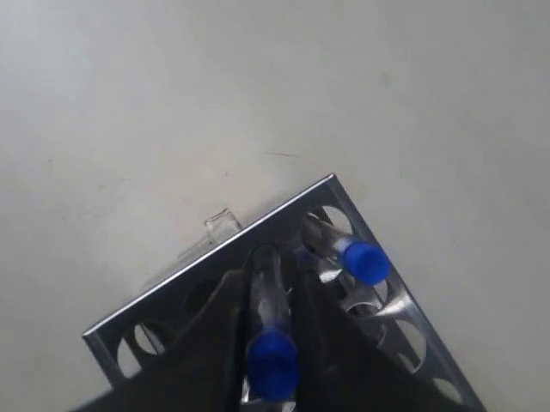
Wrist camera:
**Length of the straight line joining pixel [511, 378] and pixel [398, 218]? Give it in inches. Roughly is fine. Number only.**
5

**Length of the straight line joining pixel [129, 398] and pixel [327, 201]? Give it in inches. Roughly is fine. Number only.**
5

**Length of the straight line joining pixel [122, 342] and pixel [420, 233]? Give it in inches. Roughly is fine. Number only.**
7

